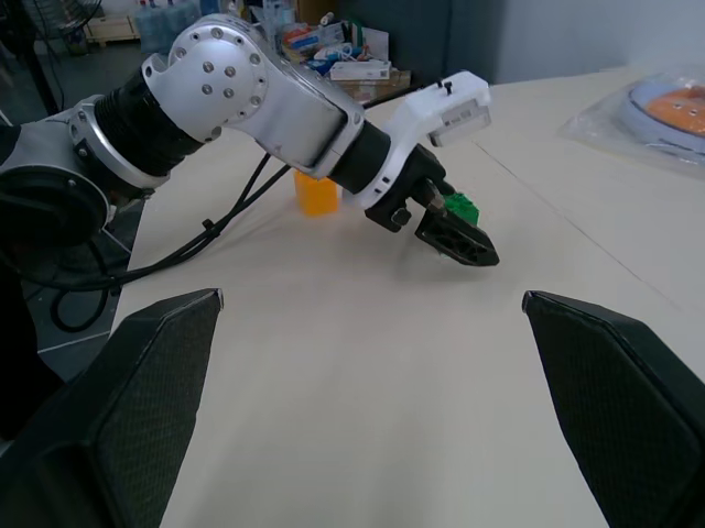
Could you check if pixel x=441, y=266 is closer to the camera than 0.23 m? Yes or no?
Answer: No.
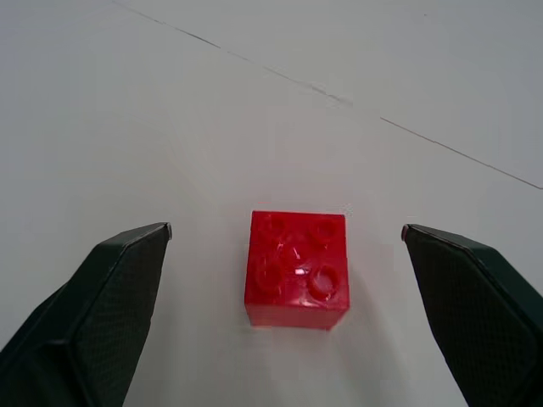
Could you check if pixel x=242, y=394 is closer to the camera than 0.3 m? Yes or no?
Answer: Yes.
